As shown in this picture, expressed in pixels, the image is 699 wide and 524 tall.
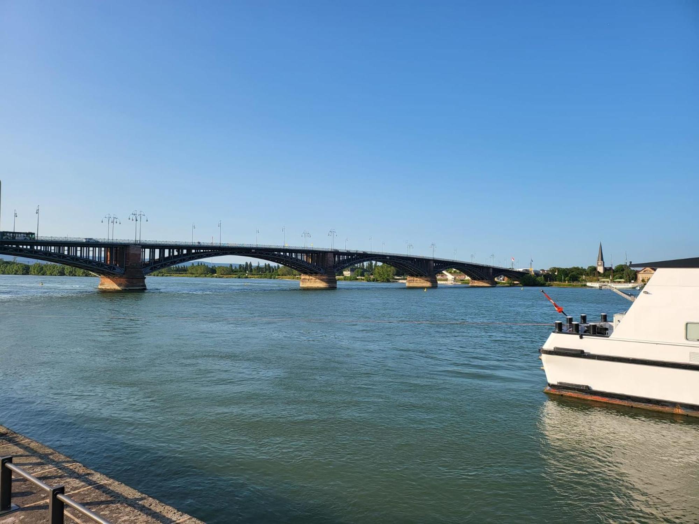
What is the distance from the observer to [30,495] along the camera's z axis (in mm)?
6770

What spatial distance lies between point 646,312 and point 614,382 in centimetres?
283

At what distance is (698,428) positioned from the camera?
14.7 meters

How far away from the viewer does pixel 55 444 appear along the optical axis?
500 inches

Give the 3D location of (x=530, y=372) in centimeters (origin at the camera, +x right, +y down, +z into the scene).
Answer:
(946, 580, 2359)

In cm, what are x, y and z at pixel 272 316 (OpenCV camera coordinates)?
(-897, 632, 5238)

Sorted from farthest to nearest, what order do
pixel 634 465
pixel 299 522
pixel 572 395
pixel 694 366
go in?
pixel 572 395 > pixel 694 366 > pixel 634 465 > pixel 299 522

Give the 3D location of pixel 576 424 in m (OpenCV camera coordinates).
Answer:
(7.81, 5.62, 15.50)

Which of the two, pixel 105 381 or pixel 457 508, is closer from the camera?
pixel 457 508

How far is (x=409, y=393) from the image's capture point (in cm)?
1900

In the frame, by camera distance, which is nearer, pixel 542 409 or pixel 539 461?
pixel 539 461

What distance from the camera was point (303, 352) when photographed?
2869 centimetres

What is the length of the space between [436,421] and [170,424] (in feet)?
29.0

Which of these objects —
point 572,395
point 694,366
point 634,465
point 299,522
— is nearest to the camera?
point 299,522

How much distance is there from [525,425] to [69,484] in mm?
13336

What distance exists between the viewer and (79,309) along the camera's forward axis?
5616 cm

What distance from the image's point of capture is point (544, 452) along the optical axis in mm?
13172

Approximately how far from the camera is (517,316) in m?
57.4

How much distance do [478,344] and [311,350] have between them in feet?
40.6

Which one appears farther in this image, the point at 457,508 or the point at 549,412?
the point at 549,412

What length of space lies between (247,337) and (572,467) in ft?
87.6

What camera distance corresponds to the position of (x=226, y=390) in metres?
19.0

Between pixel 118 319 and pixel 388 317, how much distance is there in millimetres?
29170
